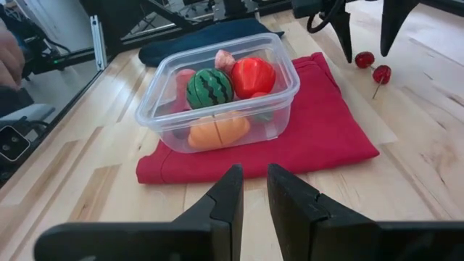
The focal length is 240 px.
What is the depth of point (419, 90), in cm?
27.9
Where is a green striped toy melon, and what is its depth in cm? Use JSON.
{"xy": [210, 90], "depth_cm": 28.3}
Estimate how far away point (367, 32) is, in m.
0.42
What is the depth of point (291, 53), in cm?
42.7
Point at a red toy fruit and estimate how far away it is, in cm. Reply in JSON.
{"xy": [365, 59], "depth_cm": 33.2}
